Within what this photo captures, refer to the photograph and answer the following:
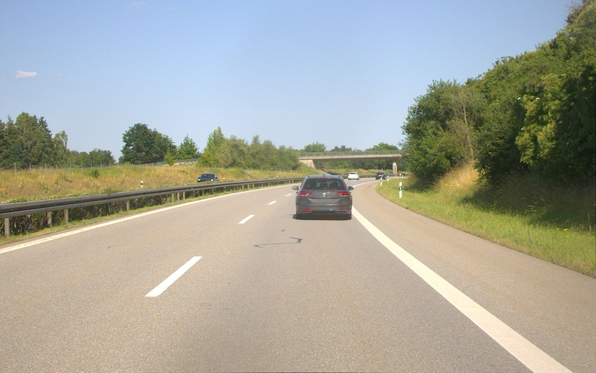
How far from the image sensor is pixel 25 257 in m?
17.6

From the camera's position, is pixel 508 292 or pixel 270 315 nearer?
pixel 270 315

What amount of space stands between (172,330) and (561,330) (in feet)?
12.3

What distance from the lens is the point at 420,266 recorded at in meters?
16.9

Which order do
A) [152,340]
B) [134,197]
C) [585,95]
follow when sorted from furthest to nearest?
1. [134,197]
2. [585,95]
3. [152,340]

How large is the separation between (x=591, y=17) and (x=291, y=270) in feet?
84.4

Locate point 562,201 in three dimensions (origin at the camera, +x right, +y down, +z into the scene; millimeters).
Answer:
(8826, 613, 35170)

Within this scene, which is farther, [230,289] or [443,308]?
[230,289]

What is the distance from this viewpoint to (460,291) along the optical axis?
1355 cm

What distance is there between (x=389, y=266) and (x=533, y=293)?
382 cm

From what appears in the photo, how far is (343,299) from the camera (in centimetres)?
1250

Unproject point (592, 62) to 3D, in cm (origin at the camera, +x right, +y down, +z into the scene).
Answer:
(916, -369, 3282)

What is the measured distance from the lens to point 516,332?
34.2 feet

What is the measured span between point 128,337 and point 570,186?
2813 centimetres

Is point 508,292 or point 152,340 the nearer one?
point 152,340

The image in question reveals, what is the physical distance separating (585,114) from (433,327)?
25613 millimetres

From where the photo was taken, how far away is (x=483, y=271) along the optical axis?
642 inches

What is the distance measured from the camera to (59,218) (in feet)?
93.5

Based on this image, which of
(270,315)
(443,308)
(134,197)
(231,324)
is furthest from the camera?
(134,197)

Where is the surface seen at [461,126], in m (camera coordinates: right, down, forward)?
(10.48, -3.57, 67.45)

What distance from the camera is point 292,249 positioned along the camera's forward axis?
67.5ft

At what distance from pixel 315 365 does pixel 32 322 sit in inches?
136

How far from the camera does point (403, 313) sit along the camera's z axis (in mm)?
11428
